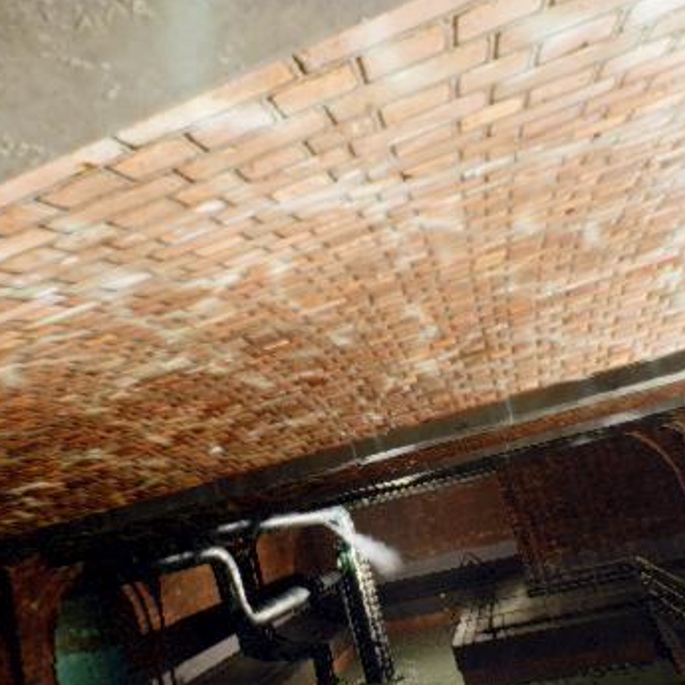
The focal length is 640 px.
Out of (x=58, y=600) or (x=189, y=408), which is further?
(x=58, y=600)

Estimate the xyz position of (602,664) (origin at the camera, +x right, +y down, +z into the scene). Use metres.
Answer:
(6.56, 8.13, 15.14)

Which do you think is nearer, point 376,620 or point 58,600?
point 58,600

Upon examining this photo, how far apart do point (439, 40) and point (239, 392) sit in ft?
9.72

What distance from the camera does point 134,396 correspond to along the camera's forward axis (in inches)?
137

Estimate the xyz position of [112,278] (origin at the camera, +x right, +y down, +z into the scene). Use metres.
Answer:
(-0.67, -0.17, 1.88)

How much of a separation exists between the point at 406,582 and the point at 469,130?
29.2 metres

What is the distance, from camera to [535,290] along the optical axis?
11.3 feet

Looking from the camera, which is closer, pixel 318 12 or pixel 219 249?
pixel 318 12

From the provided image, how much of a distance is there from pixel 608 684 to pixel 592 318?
15.0 metres

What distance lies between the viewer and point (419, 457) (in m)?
9.54

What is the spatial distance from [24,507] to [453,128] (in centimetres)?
493

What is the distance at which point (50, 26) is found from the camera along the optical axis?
0.60 metres

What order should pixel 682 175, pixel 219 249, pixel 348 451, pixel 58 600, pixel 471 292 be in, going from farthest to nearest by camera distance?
pixel 58 600 > pixel 348 451 > pixel 471 292 > pixel 682 175 > pixel 219 249

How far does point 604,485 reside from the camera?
1816 cm

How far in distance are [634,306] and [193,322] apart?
8.75 ft

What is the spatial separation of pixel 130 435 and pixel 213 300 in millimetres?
2086

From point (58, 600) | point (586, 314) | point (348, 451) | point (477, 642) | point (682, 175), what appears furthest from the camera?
point (477, 642)

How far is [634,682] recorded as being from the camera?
1488cm

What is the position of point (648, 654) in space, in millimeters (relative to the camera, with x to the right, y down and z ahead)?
(7582, 7762, 14965)

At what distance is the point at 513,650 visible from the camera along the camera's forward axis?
51.3 ft

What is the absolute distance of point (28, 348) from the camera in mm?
2374

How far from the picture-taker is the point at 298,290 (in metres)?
2.64
